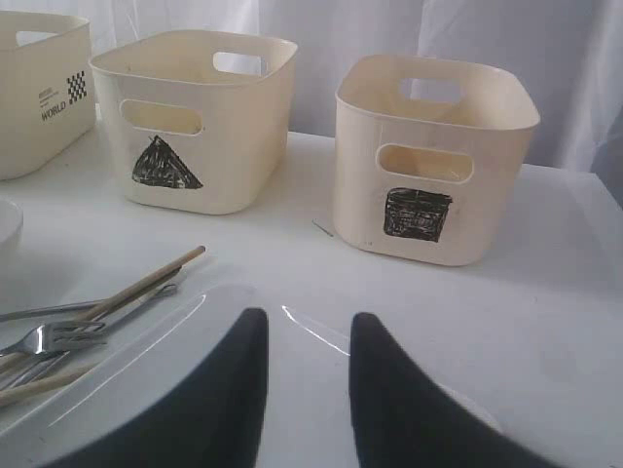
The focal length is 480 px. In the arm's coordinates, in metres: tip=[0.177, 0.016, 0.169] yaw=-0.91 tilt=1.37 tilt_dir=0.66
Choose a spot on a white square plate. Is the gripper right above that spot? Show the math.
White square plate: pixel (146, 351)
Going straight down, the gripper lands: below the picture
Gap right in the picture: about -0.106 m
Gap up in the picture: about 0.146 m
Picture right, in the arm's axes = (cos(yaw), sin(yaw)) = (cos(-0.91), sin(-0.91)) = (0.614, -0.790)
Picture up, in the arm's axes = (-sin(yaw), cos(yaw)) = (0.790, 0.614)
Move = gap right * picture right + gap up * picture up = -0.106 * (0.614, -0.790) + 0.146 * (0.790, 0.614) = (0.050, 0.173) m
Goal = tip + move = (0.177, 0.016) + (0.050, 0.173) = (0.227, 0.189) m
Length of the move = sqrt(0.050^2 + 0.173^2) = 0.180 m
Lined up (within 0.02 m)? 0.180 >= 0.02, so no
